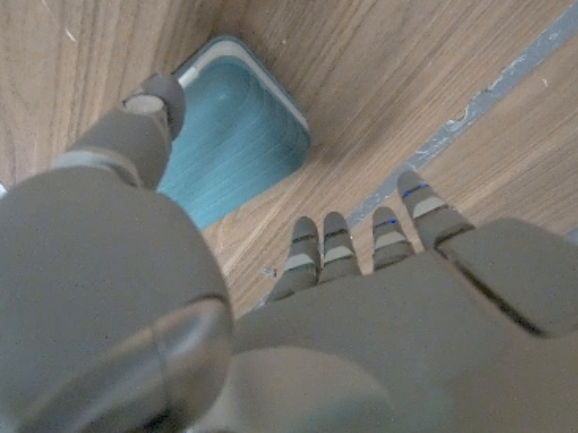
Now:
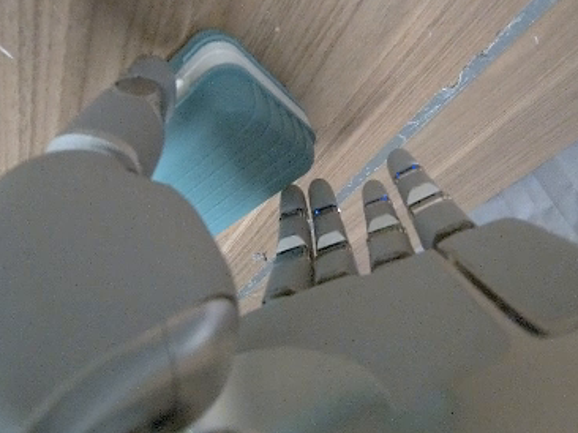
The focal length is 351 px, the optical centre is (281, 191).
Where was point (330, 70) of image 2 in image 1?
[334, 86]
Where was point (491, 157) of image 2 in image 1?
[515, 207]
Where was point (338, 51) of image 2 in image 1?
[341, 69]
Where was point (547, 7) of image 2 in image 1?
[551, 50]
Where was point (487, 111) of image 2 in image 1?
[502, 152]
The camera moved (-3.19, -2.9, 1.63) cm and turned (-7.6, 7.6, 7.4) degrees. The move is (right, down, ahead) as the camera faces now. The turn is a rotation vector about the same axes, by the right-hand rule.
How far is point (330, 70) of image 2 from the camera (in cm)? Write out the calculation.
Same point in image 1: (334, 86)
Lens distortion: small, but non-square pixels can throw off triangulation
Depth ≈ 19.2 cm
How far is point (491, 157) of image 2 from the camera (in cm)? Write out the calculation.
Same point in image 1: (515, 207)
Lens distortion: small
Without the rotation = (515, 207) rotated by (7.6, -7.6, -7.4) degrees = (452, 135)
Shift in x = 452 - 491 = -39 px
Pixels from centre = 452 - 281 = 171 px
Depth = (focal length × move right - pixels from centre × move ahead) / shift = (351 × (-3.19) - 171 × 1.63) / (-39) = (-1119.69 - 278.73) / (-39) = -1398.42 / (-39) = 35.9 cm
